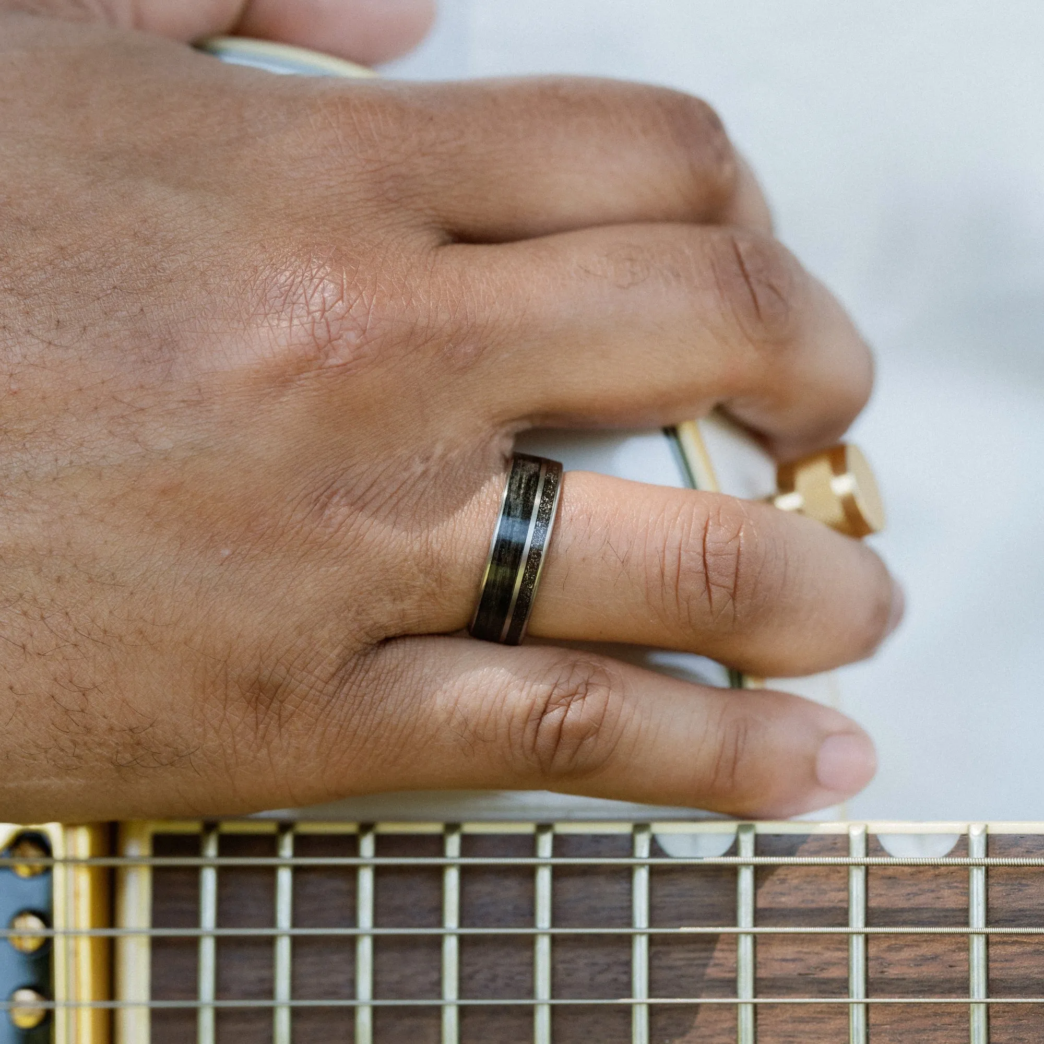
The photo places the ring seen at (x=518, y=549) at a depth of 16.2 cm.
Lengthwise, the ring seen at (x=518, y=549) comes in at around 2.1 cm.
The actual distance between the ring seen at (x=518, y=549) and the guitar string seen at (x=541, y=930) is close to 4.6 cm.
